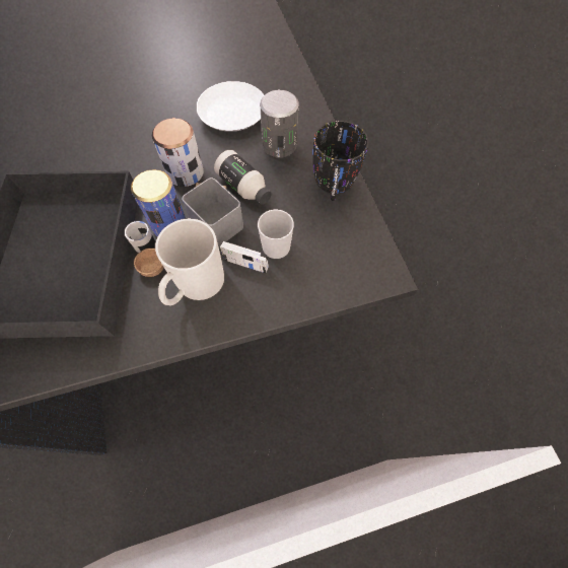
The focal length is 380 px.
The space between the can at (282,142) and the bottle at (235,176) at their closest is 6.3 centimetres.
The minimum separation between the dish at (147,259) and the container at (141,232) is 0.8 centimetres.
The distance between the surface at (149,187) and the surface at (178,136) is 12.8 centimetres.
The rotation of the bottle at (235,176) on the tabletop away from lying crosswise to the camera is 47°.
